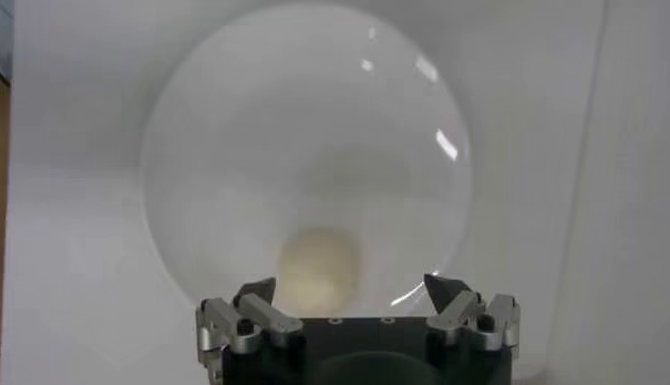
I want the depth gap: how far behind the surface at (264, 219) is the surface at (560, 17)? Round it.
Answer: 9cm
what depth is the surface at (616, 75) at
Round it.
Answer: 44cm
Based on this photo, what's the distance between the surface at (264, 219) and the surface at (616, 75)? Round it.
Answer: 45cm
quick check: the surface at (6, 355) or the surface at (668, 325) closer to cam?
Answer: The surface at (6, 355)
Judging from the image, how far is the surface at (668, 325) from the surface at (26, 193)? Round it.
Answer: 60cm
